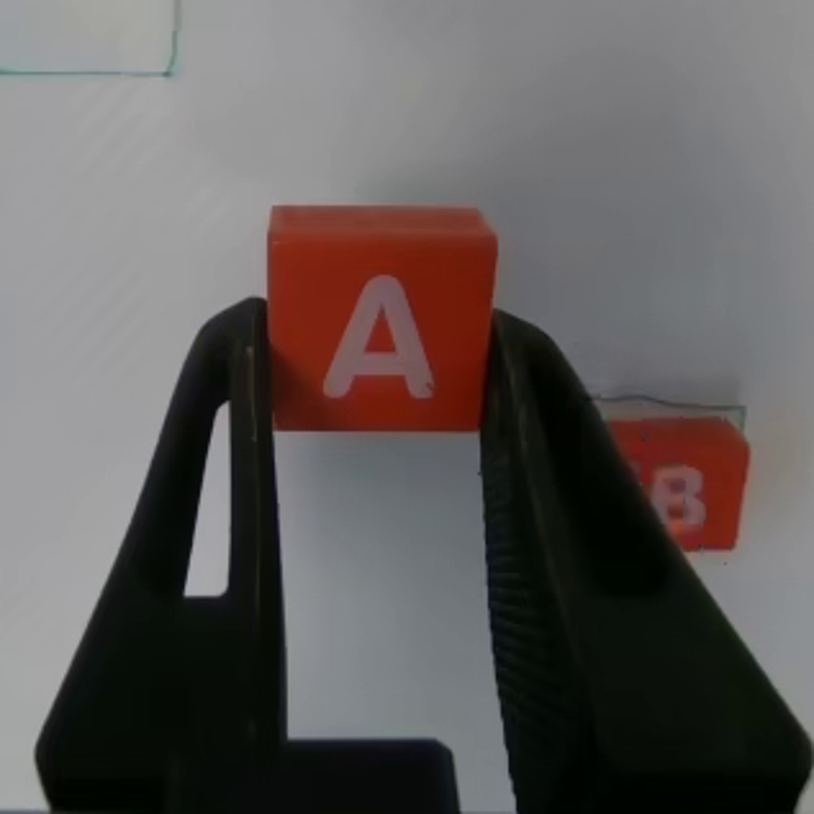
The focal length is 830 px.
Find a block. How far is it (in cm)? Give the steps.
Position in the image: (378, 268)
Opposite edges: (382, 206), (382, 430)
Size in pixels = 430 - 206 = 224 px
True size: about 3.1 cm
Distance = focal length * true size / size in pixels = 830 * 3.1 / 224 = 11.5 cm
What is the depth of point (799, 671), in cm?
23.0
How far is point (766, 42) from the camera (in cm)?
17.0
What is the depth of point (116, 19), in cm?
17.4
